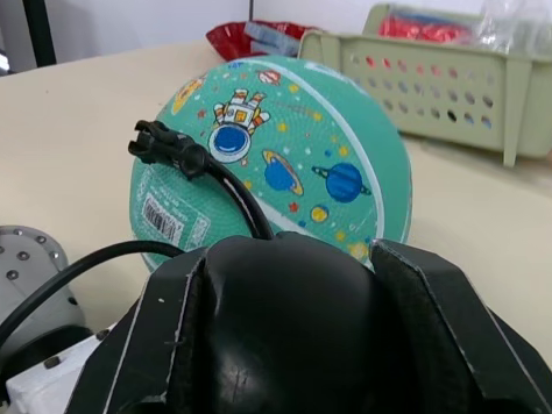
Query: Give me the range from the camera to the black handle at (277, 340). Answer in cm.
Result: 6.9 cm or so.
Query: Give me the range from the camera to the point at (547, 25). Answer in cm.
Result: 54.5 cm or so.
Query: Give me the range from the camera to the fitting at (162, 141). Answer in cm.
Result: 21.0 cm or so.
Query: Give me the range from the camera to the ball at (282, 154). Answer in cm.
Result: 22.8 cm or so.
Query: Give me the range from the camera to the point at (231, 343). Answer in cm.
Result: 6.8 cm or so.
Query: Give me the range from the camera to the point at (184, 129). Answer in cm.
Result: 24.1 cm or so.
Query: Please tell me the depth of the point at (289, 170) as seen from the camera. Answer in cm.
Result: Approximately 22.7 cm.
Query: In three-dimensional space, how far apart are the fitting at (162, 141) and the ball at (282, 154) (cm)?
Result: roughly 5.9 cm
